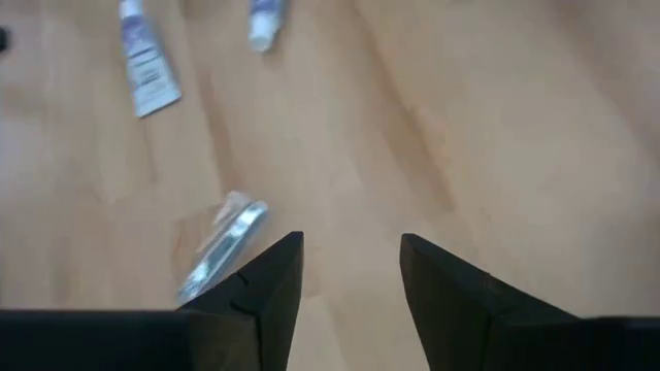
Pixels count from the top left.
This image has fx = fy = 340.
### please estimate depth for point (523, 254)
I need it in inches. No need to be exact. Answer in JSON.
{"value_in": 7}

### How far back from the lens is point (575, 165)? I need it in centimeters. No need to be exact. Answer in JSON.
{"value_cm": 19}

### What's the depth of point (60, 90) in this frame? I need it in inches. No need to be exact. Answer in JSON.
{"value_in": 12}

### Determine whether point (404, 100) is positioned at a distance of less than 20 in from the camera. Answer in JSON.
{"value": true}

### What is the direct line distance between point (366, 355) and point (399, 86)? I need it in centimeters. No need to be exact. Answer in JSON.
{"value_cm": 17}

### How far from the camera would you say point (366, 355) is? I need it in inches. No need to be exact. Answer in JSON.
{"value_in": 7}

